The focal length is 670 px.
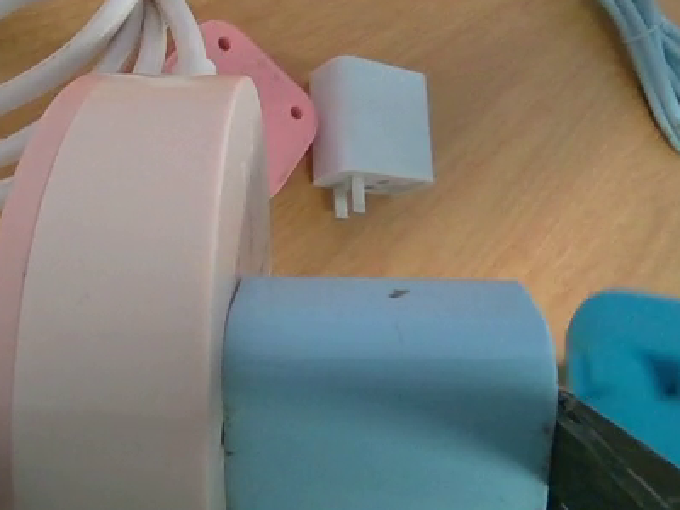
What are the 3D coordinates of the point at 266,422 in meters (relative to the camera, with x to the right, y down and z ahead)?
(-0.009, 0.021, 0.085)

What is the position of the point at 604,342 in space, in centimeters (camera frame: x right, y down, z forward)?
(5.2, 1.7, 13.9)

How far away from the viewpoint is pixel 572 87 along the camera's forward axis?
407 millimetres

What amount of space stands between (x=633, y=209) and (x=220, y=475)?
39.1cm

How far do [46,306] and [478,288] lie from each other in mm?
59

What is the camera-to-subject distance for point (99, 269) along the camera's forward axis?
3.03 inches

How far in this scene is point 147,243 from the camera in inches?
3.11

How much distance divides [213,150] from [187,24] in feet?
0.315

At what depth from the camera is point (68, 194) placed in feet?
0.264

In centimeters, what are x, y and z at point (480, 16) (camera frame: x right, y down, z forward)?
(7.8, -13.3, 36.9)

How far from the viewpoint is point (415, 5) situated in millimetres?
340

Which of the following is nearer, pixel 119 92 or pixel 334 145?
pixel 119 92

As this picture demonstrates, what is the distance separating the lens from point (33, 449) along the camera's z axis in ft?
0.243

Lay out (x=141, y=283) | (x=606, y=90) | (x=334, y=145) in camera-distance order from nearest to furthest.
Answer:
(x=141, y=283) < (x=334, y=145) < (x=606, y=90)

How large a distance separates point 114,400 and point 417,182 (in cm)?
22.6

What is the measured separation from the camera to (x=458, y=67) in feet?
1.153

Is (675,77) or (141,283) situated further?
(675,77)

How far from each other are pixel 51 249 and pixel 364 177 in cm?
20.3

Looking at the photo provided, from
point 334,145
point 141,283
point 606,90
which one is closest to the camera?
point 141,283

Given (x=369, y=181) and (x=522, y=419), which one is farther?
(x=369, y=181)

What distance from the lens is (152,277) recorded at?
77 mm

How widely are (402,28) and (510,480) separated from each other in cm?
28.2

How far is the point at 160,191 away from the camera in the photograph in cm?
8.2
